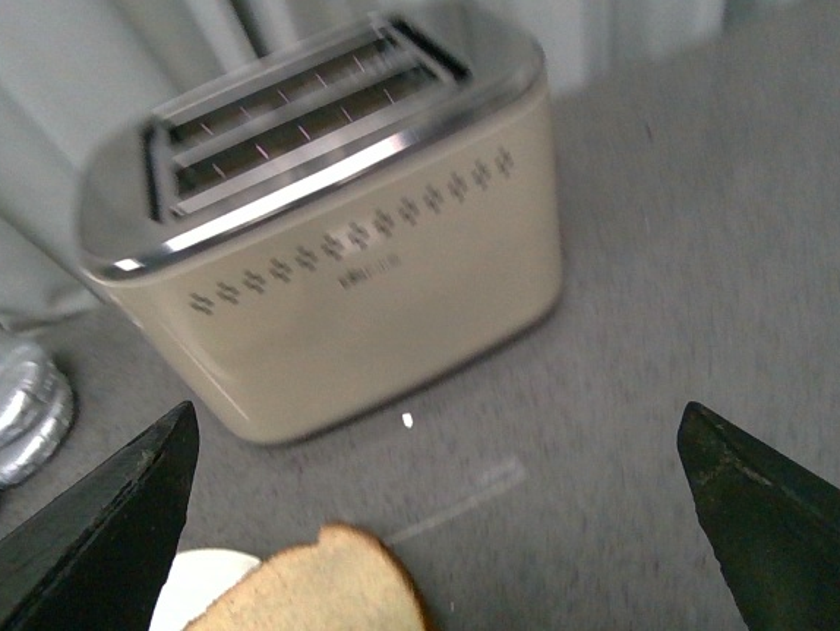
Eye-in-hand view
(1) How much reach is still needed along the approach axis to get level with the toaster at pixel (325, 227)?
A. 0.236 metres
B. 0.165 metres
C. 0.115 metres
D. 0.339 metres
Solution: B
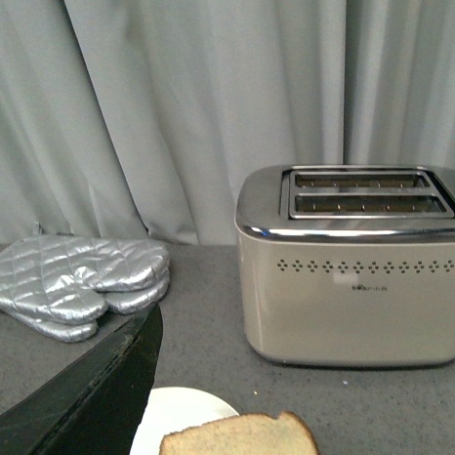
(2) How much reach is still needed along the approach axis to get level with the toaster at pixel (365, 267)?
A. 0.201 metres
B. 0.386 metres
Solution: A
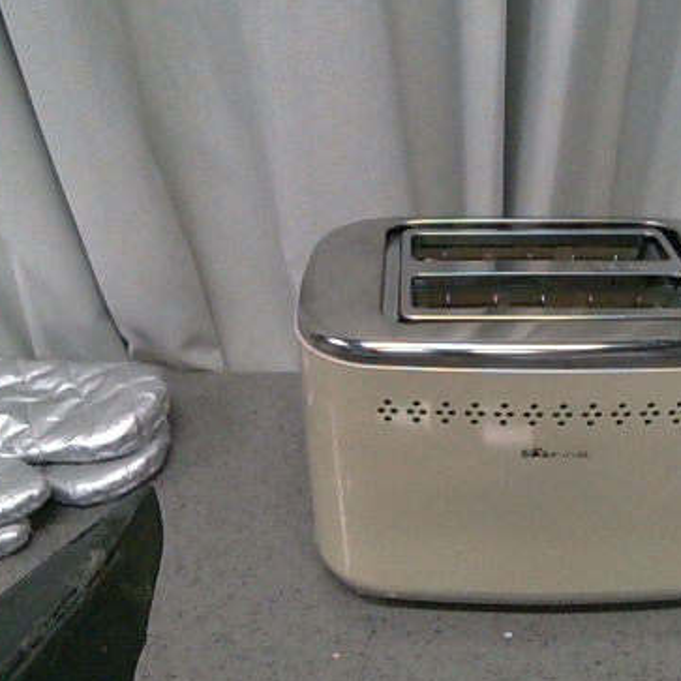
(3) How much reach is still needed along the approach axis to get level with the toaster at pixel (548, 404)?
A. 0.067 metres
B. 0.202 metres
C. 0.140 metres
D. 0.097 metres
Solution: B
